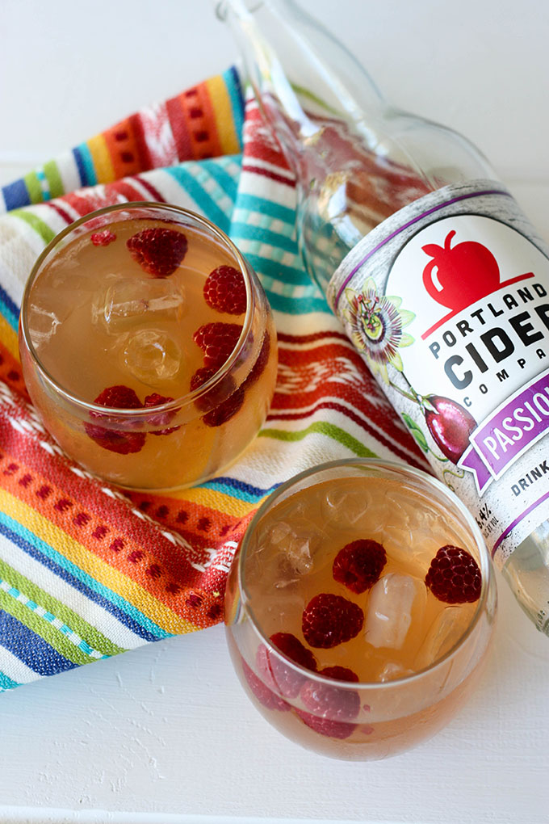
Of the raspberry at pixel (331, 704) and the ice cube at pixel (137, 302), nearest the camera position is the raspberry.
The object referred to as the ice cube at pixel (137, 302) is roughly 3.4 centimetres long.
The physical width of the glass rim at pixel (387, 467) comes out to 7.5 centimetres.
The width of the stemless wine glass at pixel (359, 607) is 9.8 centimetres.
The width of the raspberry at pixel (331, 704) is 2.2 centimetres.
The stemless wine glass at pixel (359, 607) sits 46.0 centimetres from the camera.
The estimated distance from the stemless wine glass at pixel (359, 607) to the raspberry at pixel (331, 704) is 4.1 centimetres.
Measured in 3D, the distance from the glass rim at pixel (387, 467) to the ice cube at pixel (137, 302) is 10.9 centimetres.
